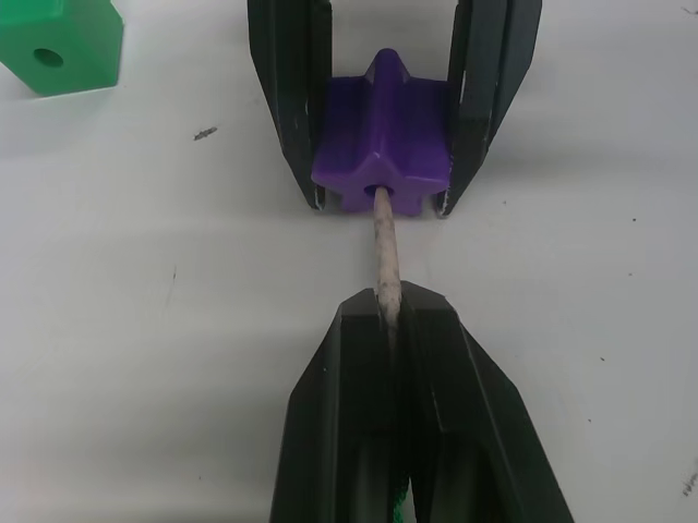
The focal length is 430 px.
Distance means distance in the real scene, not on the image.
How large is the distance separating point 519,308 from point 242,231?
7.7 centimetres

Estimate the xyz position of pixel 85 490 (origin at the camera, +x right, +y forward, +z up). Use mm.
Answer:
(-64, 103, -56)

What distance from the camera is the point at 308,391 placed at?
67 millimetres

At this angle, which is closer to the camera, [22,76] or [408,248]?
[408,248]

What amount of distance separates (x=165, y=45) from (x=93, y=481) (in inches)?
5.48

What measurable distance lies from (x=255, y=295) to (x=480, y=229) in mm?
62

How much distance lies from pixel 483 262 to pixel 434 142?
34mm

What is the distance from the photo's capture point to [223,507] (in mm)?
98

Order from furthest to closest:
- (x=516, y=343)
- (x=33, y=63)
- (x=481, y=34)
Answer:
1. (x=33, y=63)
2. (x=516, y=343)
3. (x=481, y=34)

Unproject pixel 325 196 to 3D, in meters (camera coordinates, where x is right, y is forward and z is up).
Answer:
(-0.006, 0.118, 0.017)

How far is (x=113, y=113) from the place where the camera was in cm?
14.3

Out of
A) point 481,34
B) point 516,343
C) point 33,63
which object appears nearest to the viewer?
point 481,34

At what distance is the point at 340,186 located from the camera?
0.352ft

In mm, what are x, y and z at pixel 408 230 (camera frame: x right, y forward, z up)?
(16, 117, 8)

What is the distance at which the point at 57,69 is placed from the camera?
138mm

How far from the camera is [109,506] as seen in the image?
0.331 ft

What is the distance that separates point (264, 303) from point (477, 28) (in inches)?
3.14

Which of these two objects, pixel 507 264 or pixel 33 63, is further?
pixel 33 63

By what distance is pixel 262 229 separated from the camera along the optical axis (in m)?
0.12

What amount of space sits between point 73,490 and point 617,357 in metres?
0.14

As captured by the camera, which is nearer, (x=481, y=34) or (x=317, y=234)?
(x=481, y=34)

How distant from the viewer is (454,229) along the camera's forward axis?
11.6 centimetres

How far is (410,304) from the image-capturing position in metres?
0.08
